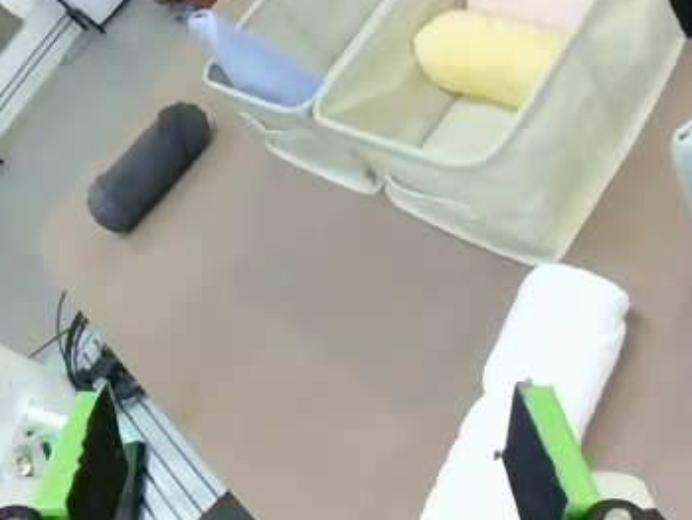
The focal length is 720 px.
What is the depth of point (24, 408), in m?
1.004
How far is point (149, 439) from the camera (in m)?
0.971
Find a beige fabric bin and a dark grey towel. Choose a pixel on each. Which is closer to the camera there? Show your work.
Beige fabric bin: pixel (509, 180), depth ~ 51.0 cm
Dark grey towel: pixel (163, 153), depth ~ 96.6 cm
Depths: 51.0 < 96.6
Closer: beige fabric bin
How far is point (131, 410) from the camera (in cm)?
102.3
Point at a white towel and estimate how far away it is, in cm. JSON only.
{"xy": [562, 335], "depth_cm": 46.5}
